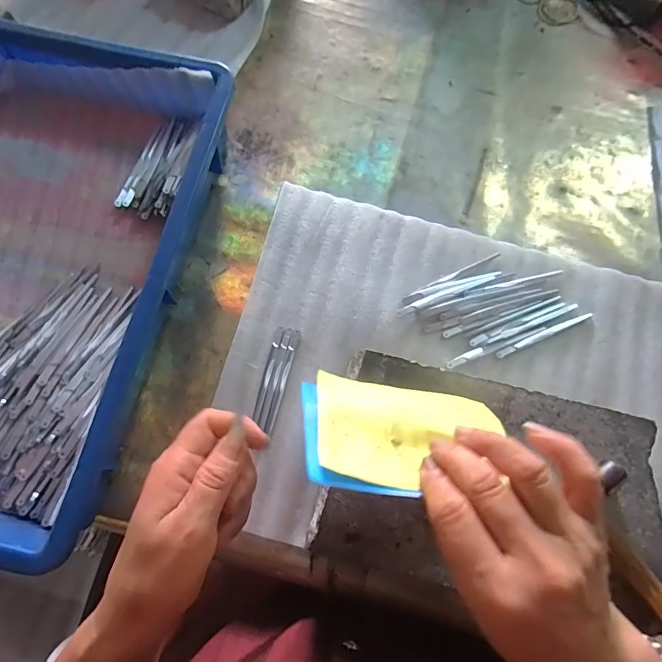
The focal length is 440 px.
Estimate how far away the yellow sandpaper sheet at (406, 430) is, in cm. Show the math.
Edge pixels: (317, 398), (505, 434)
Real span ≈ 12.4 cm
Span in pixels = √((505 - 317)² + (434 - 398)²) = 191 px
Depth = focal length · real span / span in pixels = 440 · 12.4 / 191 = 28.6 cm
